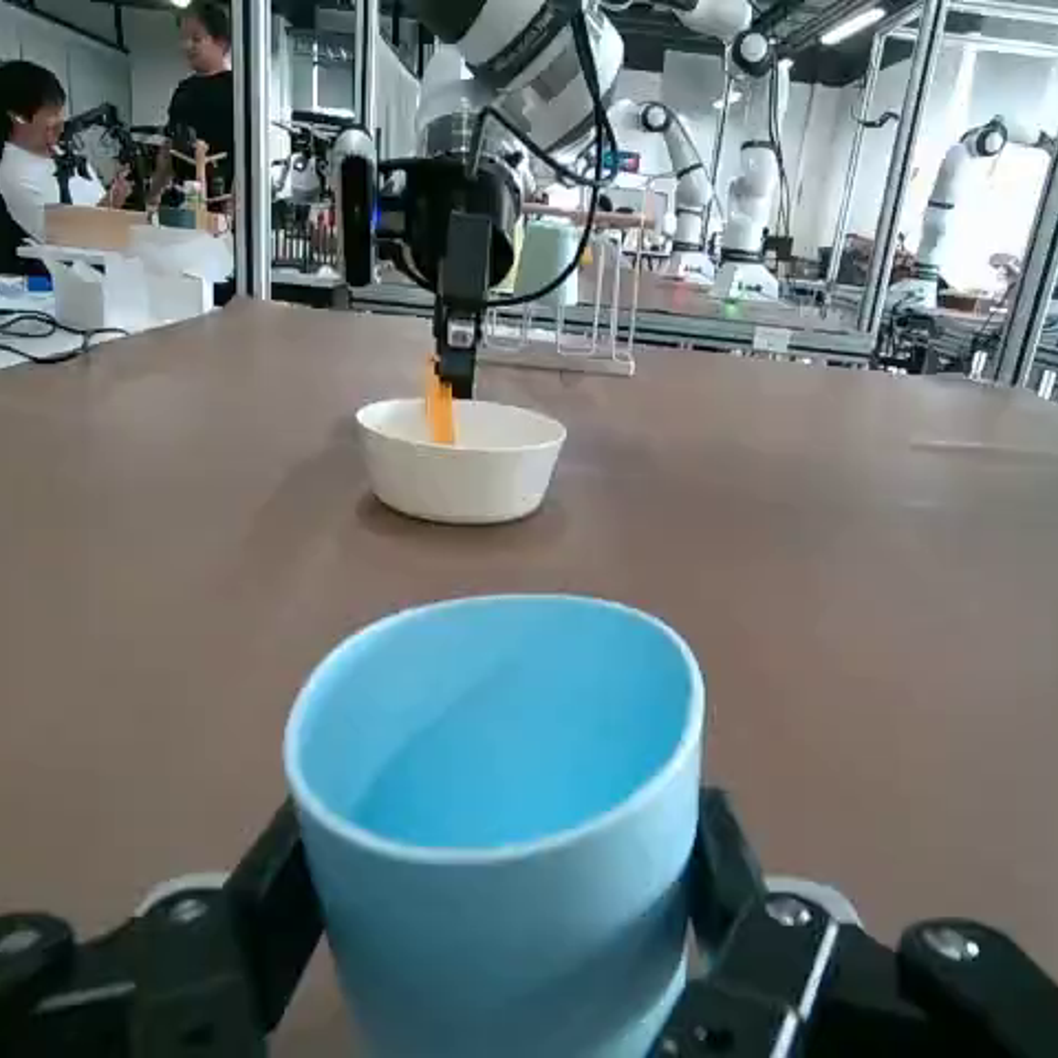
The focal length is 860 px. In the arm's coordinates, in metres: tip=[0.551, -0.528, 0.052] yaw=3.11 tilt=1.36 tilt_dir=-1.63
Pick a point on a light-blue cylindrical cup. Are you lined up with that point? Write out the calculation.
Light-blue cylindrical cup: at (492, 754)
Spot straight below the gripper: (496, 1040)
Gap right in the picture ≈ -0.006 m
Gap up in the picture ≈ 0.019 m
Picture right, in the arm's axes = (cos(yaw), sin(yaw)) = (cos(3.11), sin(3.11)) = (-1.000, 0.032)
Picture up, in the arm's axes = (-sin(yaw), cos(yaw)) = (-0.032, -1.000)
Move = gap right · picture right + gap up · picture up = -0.006 · (-1.000, 0.032) + 0.019 · (-0.032, -1.000) = (0.005, -0.019) m
Target = tip + move = (0.551, -0.528) + (0.005, -0.019) = (0.556, -0.547) m
Length of the move = √(0.005² + (-0.019)²) = 0.01965 m
Lined up (within 0.02 m)? 0.01965 < 0.02, so yes
